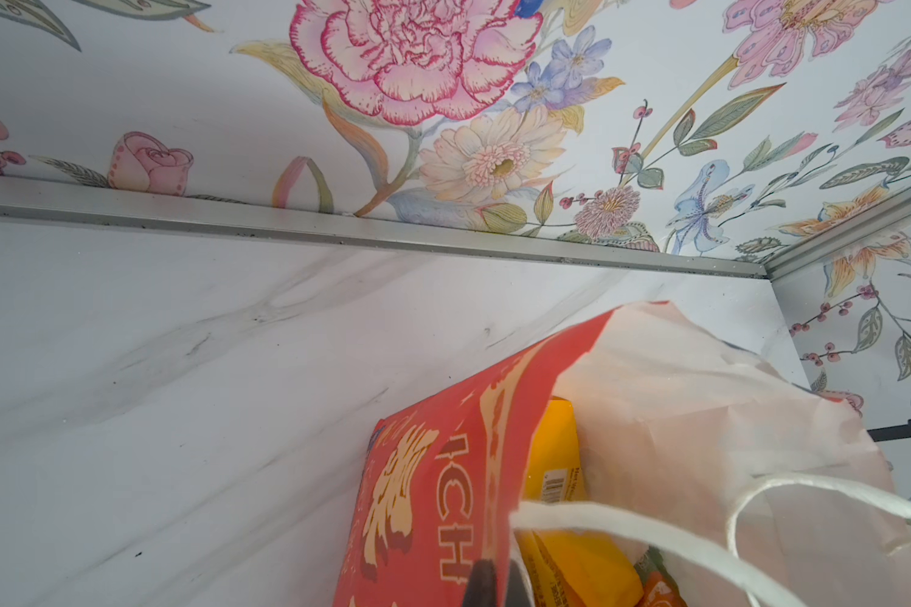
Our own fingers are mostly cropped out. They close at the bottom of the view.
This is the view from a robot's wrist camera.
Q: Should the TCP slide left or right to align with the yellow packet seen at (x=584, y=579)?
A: right
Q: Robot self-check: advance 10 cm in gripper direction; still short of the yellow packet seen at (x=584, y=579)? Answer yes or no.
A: no
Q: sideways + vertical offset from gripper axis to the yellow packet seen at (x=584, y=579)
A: right by 4.8 cm, down by 10.7 cm
